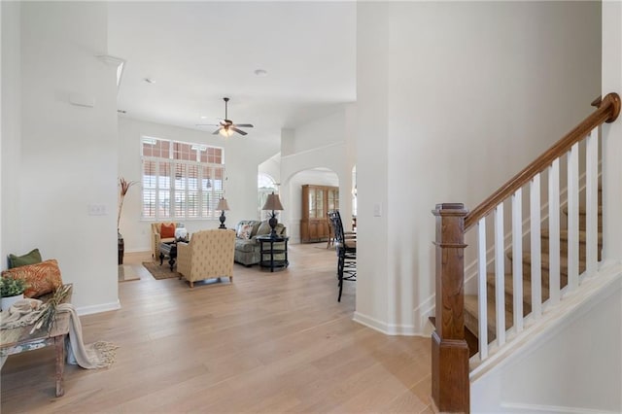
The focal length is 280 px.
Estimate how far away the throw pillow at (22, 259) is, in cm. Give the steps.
Edges: (7, 262), (41, 254)
Physical span ≈ 30.9 cm
Span in pixels = sqrt((41 - 7)^2 + (262 - 254)^2) = 35 px
Distance = focal length * physical span / span in pixels = 280 * 30.9 / 35 = 247.2 cm
